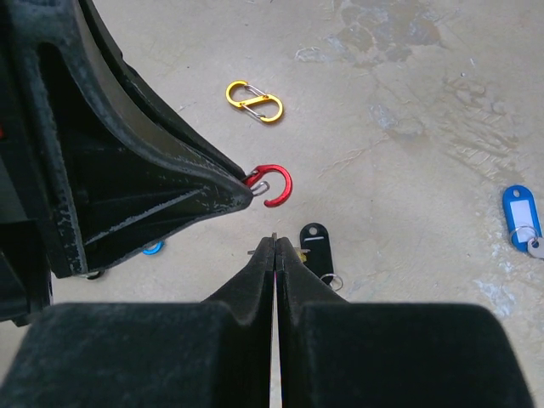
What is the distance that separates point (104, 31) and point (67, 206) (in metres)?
0.052

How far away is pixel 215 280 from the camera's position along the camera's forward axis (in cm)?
26.3

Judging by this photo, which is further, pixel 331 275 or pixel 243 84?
pixel 243 84

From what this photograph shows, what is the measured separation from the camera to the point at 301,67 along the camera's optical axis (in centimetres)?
27.5

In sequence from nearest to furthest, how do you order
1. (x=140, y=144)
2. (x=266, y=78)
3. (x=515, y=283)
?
(x=140, y=144) → (x=515, y=283) → (x=266, y=78)

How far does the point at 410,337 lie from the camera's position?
1.27 inches

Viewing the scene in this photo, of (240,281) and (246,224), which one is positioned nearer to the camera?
(240,281)

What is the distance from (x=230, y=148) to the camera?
10.80 inches

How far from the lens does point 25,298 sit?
0.101m

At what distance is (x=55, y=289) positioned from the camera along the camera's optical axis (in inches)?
10.91

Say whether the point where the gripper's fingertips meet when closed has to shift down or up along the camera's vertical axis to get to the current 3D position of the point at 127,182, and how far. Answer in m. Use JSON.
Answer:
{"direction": "up", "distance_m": 0.025}

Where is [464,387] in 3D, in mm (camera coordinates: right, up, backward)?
(17, -16, -30)

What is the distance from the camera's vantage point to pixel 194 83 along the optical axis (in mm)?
285

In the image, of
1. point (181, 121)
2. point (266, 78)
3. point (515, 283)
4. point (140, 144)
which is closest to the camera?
point (140, 144)

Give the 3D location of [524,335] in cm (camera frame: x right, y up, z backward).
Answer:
(17.5, -9.0, -23.3)

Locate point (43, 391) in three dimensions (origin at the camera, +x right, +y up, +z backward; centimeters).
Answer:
(-2.1, -1.6, -3.0)

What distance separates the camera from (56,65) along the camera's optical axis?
0.064 metres

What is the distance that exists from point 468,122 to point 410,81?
5.5 cm

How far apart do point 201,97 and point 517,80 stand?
251mm

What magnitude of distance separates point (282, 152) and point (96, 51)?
199 mm

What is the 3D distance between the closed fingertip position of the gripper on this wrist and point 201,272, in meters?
0.135

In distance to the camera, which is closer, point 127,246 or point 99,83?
point 99,83

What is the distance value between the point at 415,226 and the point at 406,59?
13.4 centimetres

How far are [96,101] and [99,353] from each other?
57 millimetres

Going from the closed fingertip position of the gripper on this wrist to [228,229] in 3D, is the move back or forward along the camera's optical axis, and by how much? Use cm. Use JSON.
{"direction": "forward", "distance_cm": 11.7}

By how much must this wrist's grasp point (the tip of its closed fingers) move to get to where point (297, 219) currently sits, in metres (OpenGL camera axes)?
(0.016, 0.007, -0.112)

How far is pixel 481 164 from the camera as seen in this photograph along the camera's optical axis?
9.84 inches
